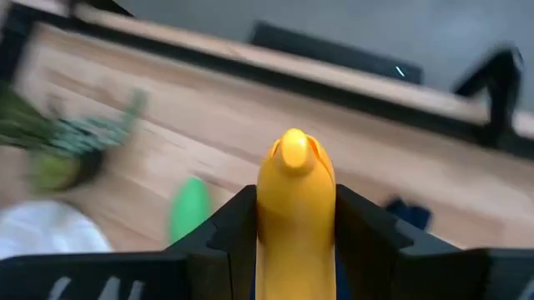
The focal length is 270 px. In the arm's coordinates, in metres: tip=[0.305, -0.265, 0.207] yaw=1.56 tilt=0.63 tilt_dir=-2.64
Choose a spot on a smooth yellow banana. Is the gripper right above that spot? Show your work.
Smooth yellow banana: pixel (294, 209)
Spot straight below the gripper: (298, 196)
Gap right in the image ≈ 0.004 m
Gap up in the image ≈ -0.005 m
Image right, in the arm's axes = (cos(yaw), sin(yaw)) = (cos(1.56), sin(1.56)) = (0.011, 1.000)
Image up, in the arm's axes = (-sin(yaw), cos(yaw)) = (-1.000, 0.011)
Move = gap right × image right + gap up × image up = 0.004 × (0.011, 1.000) + (-0.005) × (-1.000, 0.011) = (0.005, 0.004) m
Goal = tip + move = (0.305, -0.265) + (0.005, 0.004) = (0.310, -0.261) m
Distance to move = √(0.005² + 0.004²) = 0.006 m
Lined up (within 0.02 m)? 0.006 < 0.02, so yes
